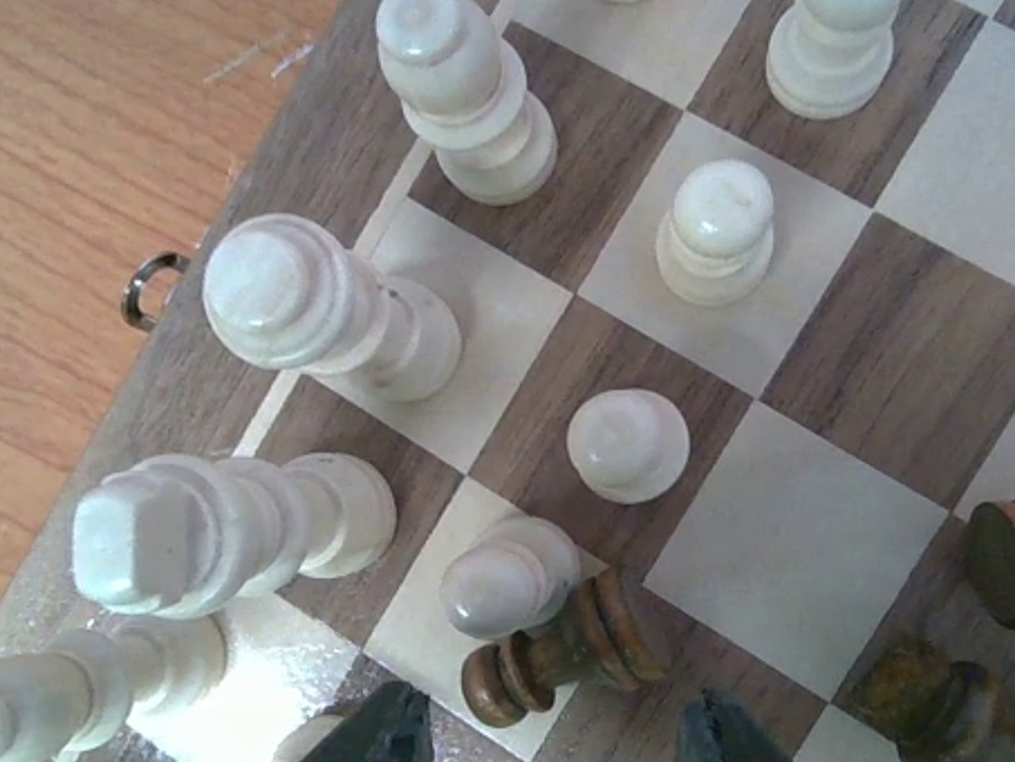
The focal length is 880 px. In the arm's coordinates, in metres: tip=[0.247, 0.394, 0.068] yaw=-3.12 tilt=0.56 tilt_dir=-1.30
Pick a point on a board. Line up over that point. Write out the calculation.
Board: pixel (1011, 303)
Spot straight below the gripper: (585, 684)
Offset right in the image ≈ 0.057 m
Offset up in the image ≈ 0.050 m
Image right, in the arm's axes = (cos(yaw), sin(yaw)) = (cos(-3.12), sin(-3.12)) = (-1.000, -0.022)
Image up, in the arm's axes = (-sin(yaw), cos(yaw)) = (0.022, -1.000)
Move = offset right × image right + offset up × image up = 0.057 × (-1.000, -0.022) + 0.050 × (0.022, -1.000) = (-0.056, -0.051) m
Target = tip + move = (0.247, 0.394) + (-0.056, -0.051) = (0.191, 0.343) m
Distance to move = √((-0.056)² + (-0.051)²) = 0.076 m
Lined up to begin with (within 0.02 m)? 0.076 ≥ 0.02, so no
